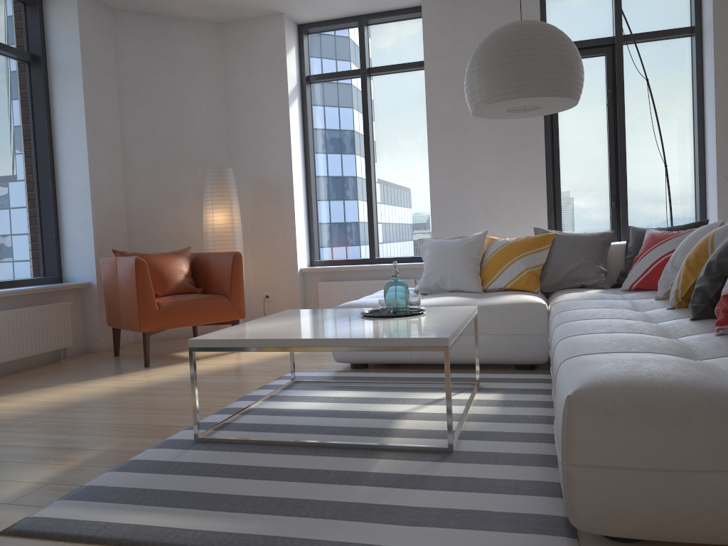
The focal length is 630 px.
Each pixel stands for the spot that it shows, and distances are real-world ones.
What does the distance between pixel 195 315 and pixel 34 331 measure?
3.91ft

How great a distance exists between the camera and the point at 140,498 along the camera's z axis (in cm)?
206

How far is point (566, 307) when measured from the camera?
3.31 metres

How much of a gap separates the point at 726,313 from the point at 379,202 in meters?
4.30

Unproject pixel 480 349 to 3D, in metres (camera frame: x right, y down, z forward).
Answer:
(0.69, 0.46, 3.76)

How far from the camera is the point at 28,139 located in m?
5.23

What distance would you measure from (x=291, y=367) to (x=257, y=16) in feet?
12.5

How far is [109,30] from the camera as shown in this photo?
18.2 feet

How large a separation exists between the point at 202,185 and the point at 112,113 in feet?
3.27

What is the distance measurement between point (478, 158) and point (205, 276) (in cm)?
254

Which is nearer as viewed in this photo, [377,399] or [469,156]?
[377,399]

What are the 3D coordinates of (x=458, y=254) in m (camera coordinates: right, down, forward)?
(0.67, -0.13, 4.43)

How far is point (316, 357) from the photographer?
4.55 m

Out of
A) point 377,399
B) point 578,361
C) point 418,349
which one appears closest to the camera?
point 578,361

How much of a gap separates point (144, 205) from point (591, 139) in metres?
4.09

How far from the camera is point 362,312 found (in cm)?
322

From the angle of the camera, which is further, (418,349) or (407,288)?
(407,288)

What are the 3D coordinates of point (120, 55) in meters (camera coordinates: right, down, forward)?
(-2.18, -1.94, 5.64)

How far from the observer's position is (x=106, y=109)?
5483 millimetres

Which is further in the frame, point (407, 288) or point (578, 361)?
point (407, 288)

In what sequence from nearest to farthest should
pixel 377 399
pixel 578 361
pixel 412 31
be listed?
pixel 578 361 → pixel 377 399 → pixel 412 31

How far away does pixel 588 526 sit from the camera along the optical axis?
158cm

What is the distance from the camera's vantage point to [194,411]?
104 inches
